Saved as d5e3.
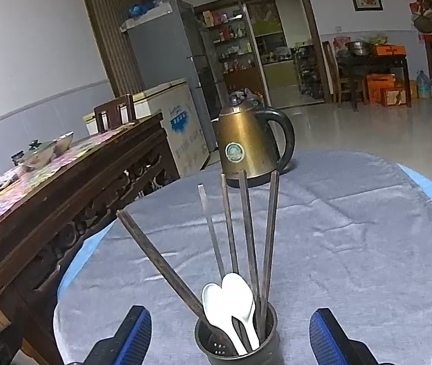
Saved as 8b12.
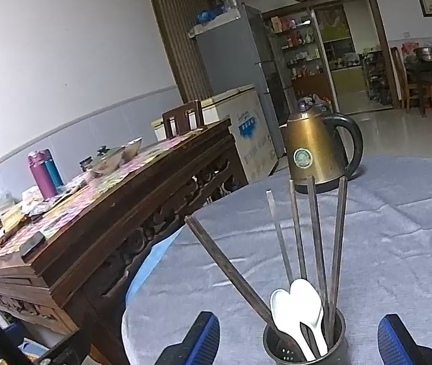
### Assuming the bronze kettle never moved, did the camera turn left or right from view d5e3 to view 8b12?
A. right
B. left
B. left

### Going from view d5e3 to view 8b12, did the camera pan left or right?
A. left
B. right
A. left

